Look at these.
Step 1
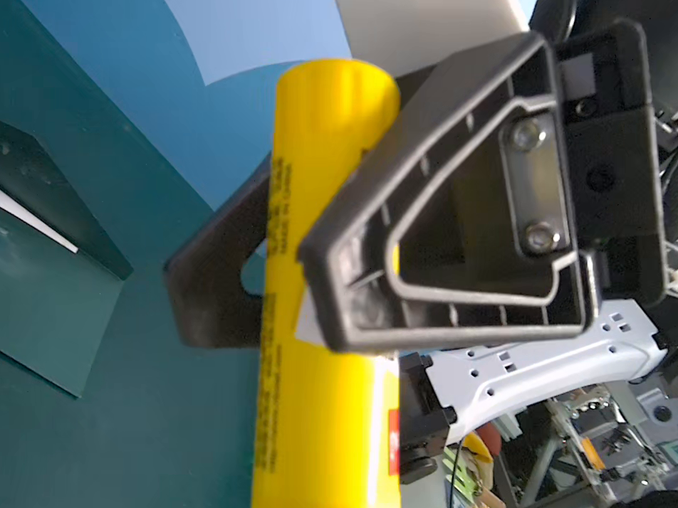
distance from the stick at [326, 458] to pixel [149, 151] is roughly 494 millimetres
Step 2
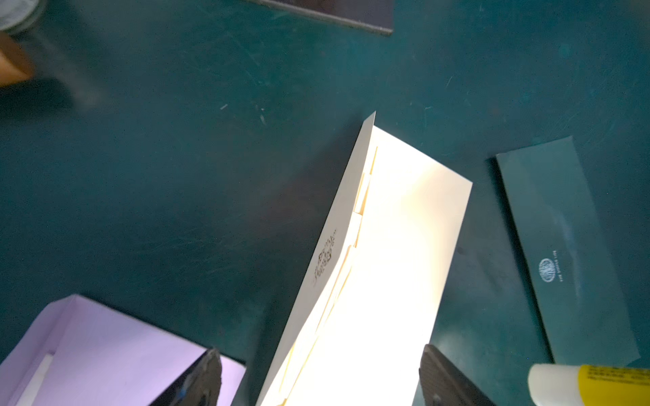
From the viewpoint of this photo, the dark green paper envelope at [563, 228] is 224 millimetres away.
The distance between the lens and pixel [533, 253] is 213 millimetres.
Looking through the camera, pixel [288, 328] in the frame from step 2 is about 157 millimetres away.
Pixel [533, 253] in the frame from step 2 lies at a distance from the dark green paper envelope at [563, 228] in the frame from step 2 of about 47 millimetres.
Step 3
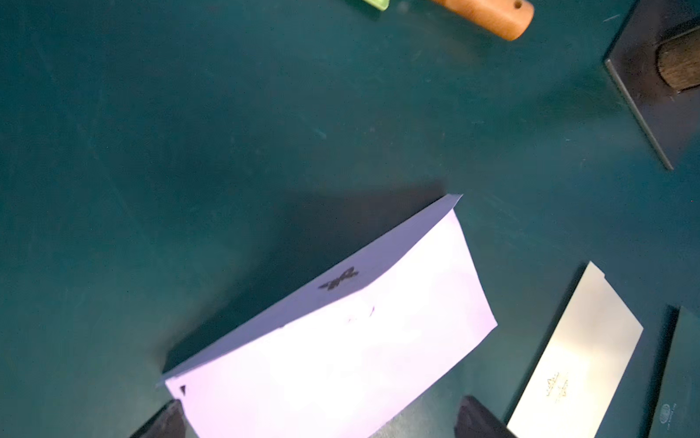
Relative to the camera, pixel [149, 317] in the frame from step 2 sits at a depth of 143 millimetres.
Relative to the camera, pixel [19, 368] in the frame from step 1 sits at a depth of 266 millimetres.
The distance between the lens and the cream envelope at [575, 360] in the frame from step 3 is 290 millimetres.
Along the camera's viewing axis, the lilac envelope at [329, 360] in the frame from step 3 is 192 millimetres out.
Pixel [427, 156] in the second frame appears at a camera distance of 199 millimetres.
